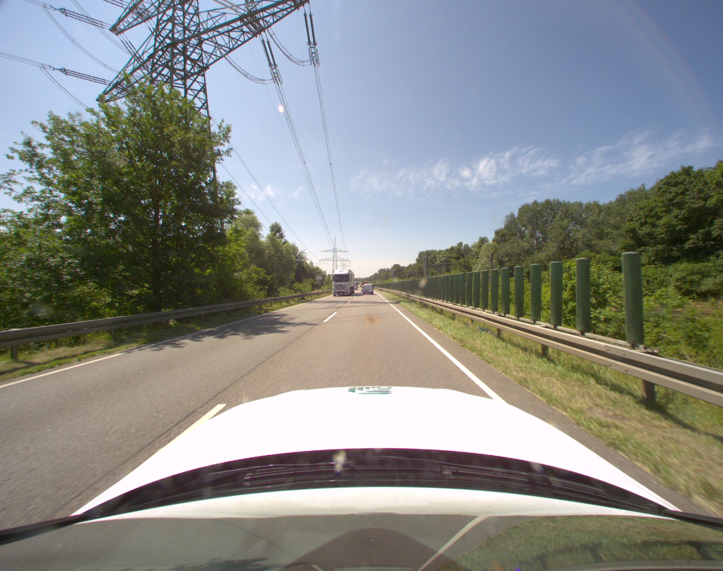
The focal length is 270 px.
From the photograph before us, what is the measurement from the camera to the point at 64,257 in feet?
26.7

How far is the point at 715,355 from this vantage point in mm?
5493

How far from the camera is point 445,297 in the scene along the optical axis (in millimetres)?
12554

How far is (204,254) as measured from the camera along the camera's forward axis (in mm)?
13874

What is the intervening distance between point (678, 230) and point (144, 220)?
148 ft

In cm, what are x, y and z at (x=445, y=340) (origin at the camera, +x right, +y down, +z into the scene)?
(214, 150, 729)

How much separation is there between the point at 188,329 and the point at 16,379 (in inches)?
195

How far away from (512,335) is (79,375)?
876cm

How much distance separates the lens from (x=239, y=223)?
1716cm

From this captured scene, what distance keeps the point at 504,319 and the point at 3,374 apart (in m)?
9.74

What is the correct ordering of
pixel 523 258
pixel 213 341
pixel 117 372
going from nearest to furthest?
1. pixel 117 372
2. pixel 213 341
3. pixel 523 258

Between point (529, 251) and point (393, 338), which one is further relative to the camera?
point (529, 251)

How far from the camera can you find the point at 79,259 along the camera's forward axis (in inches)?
356

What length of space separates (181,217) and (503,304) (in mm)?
13351

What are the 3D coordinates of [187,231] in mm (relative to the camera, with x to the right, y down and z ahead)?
(-9207, -2631, 13868)

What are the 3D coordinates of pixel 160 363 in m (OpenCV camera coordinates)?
(-4.14, 1.59, 5.44)

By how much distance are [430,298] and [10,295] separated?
1698cm

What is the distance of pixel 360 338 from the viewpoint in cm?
760

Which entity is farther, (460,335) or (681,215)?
(681,215)

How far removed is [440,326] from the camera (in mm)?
9259

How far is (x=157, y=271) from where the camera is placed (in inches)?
474

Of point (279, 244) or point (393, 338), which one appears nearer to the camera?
point (393, 338)

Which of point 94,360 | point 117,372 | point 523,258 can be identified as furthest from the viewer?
point 523,258
